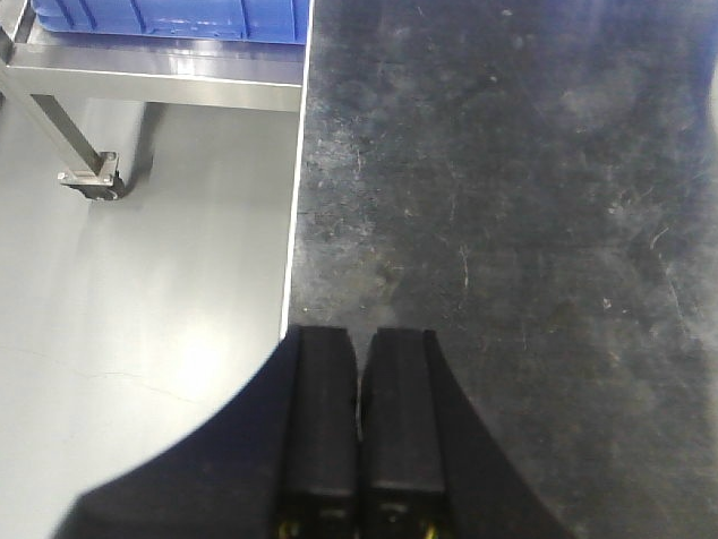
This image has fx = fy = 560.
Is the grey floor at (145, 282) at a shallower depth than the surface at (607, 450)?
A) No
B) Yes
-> A) No
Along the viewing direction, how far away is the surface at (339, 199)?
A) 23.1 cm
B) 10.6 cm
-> A) 23.1 cm
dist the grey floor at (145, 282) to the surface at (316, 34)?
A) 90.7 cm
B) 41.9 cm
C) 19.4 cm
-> A) 90.7 cm
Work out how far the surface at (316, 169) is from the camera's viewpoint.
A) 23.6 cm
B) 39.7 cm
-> A) 23.6 cm
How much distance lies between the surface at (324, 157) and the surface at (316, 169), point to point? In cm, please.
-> 0.6 cm.
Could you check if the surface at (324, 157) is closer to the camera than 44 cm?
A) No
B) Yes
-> B) Yes
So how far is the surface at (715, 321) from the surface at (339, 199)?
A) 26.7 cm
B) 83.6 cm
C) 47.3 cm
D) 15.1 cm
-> D) 15.1 cm
